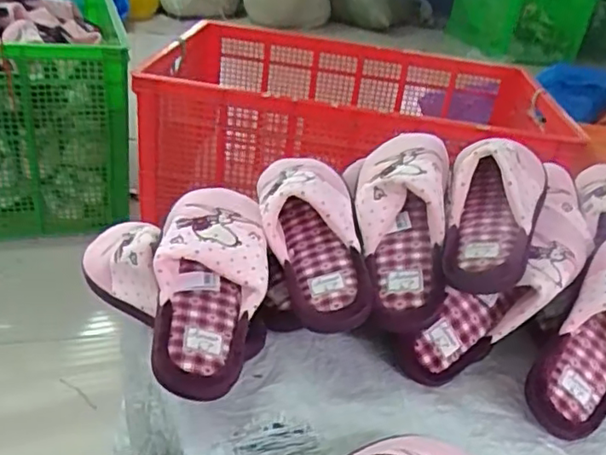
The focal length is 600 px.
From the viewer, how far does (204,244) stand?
54.4cm

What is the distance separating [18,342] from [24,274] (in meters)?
0.18

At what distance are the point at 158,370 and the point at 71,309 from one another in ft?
3.06

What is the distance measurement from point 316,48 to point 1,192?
989 millimetres

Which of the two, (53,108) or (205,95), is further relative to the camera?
(53,108)

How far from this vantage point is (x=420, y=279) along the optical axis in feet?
1.89

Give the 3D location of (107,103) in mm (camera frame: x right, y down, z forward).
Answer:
(-484, -308, 1492)

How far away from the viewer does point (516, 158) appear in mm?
607

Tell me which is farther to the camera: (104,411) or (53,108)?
(53,108)

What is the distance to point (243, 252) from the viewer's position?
557 mm

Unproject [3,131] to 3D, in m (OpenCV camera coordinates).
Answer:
(-0.698, -0.224, 1.407)

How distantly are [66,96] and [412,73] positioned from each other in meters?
1.01

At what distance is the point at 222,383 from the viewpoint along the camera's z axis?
0.49m

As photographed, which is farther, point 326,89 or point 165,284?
point 326,89

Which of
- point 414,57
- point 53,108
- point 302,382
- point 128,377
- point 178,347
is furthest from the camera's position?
point 414,57

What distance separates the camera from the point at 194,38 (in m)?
1.74

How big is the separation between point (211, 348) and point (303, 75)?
1.53 meters

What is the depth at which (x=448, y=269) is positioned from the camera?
583 mm

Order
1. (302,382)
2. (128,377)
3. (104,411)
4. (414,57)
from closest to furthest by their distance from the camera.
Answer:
1. (302,382)
2. (128,377)
3. (104,411)
4. (414,57)

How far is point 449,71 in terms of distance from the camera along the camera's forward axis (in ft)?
6.06

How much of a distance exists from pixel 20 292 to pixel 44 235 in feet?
0.84

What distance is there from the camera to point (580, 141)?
1.24m

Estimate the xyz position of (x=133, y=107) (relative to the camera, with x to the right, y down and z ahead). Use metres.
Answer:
(-0.385, -0.272, 1.364)
